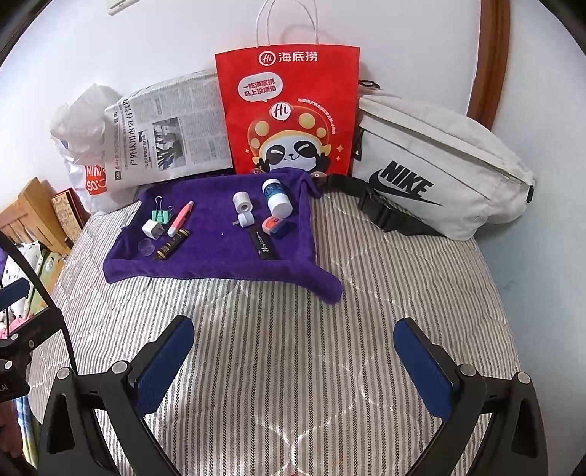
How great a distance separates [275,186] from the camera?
1.314ft

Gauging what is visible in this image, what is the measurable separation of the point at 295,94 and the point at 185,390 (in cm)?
45.4

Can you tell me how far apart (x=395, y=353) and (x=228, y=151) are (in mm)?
433

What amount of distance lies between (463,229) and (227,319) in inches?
15.85

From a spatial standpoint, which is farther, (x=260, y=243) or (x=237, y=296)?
(x=260, y=243)

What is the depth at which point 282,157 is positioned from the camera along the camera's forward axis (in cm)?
41.6

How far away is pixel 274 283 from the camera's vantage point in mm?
314

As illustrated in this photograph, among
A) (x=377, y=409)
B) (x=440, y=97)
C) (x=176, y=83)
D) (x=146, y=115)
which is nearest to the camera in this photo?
(x=377, y=409)

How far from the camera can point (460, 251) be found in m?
0.34

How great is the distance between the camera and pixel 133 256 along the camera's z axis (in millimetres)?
349

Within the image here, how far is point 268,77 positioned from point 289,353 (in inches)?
15.80

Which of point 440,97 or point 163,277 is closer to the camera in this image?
point 163,277

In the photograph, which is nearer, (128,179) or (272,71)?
(272,71)

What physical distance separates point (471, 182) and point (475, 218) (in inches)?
2.60

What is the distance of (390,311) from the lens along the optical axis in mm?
277

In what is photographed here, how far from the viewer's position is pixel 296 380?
0.23 metres

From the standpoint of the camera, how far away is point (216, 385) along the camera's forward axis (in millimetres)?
223

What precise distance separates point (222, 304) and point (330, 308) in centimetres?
14.3

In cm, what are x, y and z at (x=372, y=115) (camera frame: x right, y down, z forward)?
(13.4, -21.0, 34.4)

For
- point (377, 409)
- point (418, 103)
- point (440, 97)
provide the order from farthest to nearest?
point (440, 97), point (418, 103), point (377, 409)

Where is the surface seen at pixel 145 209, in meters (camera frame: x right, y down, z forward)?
(-0.295, -0.061, 0.402)

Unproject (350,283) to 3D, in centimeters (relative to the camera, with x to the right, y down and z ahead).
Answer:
(7.9, 6.2, 31.0)

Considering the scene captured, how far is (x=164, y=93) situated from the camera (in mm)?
321
